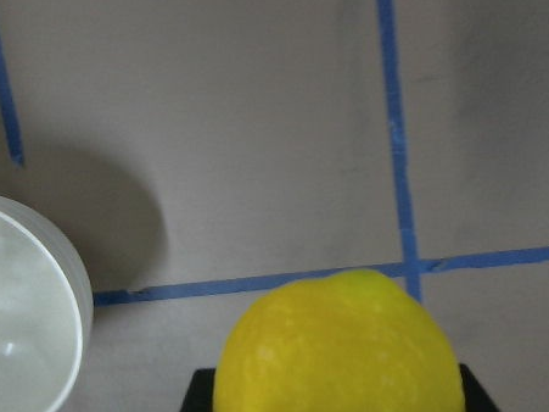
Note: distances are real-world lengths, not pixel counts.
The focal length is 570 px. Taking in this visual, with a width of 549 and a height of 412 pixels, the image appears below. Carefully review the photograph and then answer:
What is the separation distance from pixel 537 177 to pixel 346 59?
0.14 metres

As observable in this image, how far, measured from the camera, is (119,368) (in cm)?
40.5

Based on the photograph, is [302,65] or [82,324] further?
[302,65]

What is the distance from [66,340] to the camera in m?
0.38

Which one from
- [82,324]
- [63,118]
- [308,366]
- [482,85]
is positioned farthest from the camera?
[63,118]

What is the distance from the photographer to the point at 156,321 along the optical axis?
0.39 m

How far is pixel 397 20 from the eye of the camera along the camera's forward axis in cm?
33.4

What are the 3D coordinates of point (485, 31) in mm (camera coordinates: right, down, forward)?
(125, -104, 332)

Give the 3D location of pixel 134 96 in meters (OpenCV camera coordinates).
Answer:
(-0.088, -0.069, 0.357)

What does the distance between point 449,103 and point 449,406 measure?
24.7 centimetres

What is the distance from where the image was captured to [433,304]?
14.76 inches

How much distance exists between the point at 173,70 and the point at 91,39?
0.176ft

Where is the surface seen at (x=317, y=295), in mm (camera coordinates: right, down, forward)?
(11, 23, 144)

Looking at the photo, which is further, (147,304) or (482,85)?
(147,304)

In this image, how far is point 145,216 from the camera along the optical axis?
14.78 inches

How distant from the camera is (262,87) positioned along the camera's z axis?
34.9 centimetres

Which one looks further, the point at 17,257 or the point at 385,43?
the point at 17,257

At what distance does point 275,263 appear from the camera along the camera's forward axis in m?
0.38

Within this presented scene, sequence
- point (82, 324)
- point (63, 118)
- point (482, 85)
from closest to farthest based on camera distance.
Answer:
point (82, 324) < point (482, 85) < point (63, 118)

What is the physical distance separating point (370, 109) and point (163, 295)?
0.18 meters

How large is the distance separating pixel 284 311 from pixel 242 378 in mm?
19

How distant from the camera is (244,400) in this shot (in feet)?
0.43

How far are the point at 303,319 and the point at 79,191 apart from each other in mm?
275
